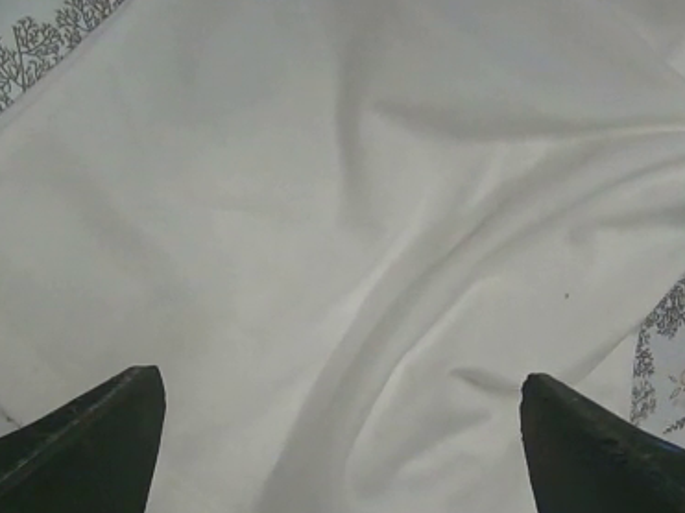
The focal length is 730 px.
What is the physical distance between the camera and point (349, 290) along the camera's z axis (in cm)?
25.8

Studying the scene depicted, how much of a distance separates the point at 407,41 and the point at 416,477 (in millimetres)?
160

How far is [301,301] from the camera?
253 mm

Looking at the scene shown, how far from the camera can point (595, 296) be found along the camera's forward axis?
279mm

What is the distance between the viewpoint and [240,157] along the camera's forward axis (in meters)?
0.246

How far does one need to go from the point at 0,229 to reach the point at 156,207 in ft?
0.153

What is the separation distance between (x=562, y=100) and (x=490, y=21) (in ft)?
0.137

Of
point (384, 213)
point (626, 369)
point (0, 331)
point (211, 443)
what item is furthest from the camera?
point (626, 369)

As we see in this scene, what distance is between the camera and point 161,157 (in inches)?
9.29

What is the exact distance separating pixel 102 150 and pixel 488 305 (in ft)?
0.478

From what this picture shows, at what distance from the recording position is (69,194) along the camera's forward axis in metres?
0.225

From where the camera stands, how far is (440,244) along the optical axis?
26.8 cm

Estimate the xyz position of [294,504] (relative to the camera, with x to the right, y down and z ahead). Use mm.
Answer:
(-17, 87, 249)

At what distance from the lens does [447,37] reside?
0.272 meters

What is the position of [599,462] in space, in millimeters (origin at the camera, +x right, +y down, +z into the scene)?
(37, 29, 102)

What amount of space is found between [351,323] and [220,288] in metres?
0.048

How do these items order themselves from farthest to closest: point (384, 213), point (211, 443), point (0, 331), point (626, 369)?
point (626, 369) → point (384, 213) → point (211, 443) → point (0, 331)

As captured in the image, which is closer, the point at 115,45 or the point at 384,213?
the point at 115,45

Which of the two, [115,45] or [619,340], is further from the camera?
[619,340]

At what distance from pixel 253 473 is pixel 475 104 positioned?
155 millimetres

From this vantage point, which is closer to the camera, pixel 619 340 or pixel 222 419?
pixel 222 419

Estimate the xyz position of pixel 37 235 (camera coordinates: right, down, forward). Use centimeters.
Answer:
(-9.3, -0.6, 22.1)

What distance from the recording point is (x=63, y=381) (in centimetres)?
22.4
